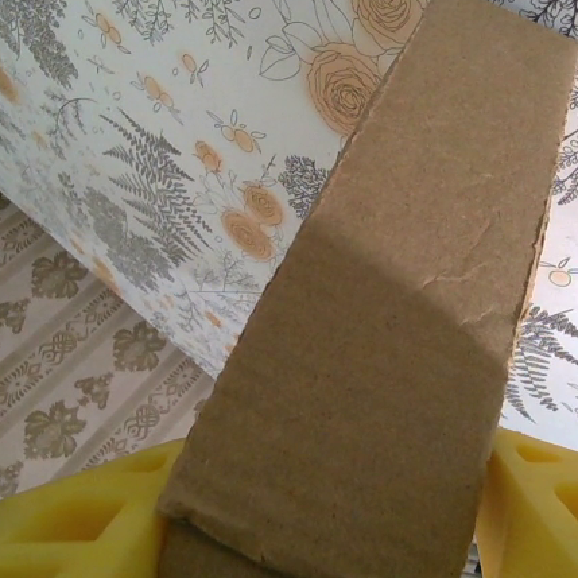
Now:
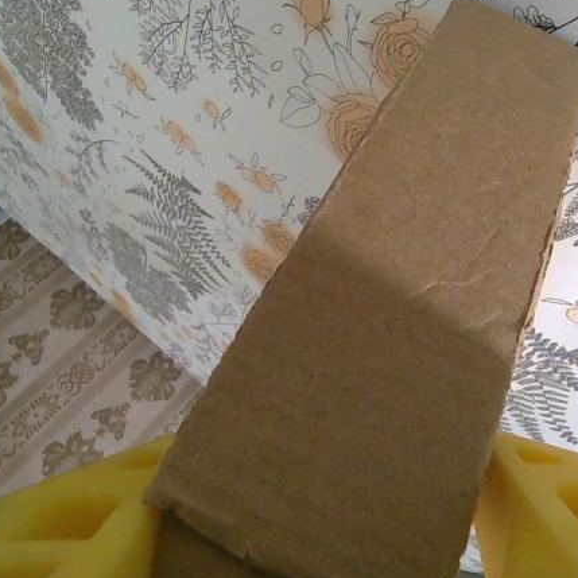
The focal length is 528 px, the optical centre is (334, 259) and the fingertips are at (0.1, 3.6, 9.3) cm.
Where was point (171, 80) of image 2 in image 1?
[147, 30]
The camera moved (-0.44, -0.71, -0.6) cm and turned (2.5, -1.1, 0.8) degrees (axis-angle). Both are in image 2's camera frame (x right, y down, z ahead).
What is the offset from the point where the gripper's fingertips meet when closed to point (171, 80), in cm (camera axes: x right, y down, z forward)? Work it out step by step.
In image 1: (147, 30)
Lens distortion: small
Corrected for the turn = (147, 30) rotated by (-2.5, 1.1, -0.8) degrees = (159, 61)
Parallax in y = 61 - 80 = -19 px
Pixels from centre = 61 - 259 = -198 px
Depth = (focal length * move down - pixels from centre * move ahead) / parallax = (528 * (-0.71) - (-198) * (-0.6)) / (-19) = (-374.88 - 118.8) / (-19) = -493.68 / (-19) = 26.0 cm
Right of the camera = (x - centre x) * depth / focal length = (171 - 334) * 26.0 / 528 = -8.0 cm
Down from the camera = (y - centre y) * depth / focal length = (80 - 259) * 26.0 / 528 = -8.8 cm
Offset = (right, down, depth) - fingertips = (-8.0, -8.8, 26.0) - (0.1, 3.6, 9.3) = (-8.1, -12.4, 16.7) cm
Between the fingers? no
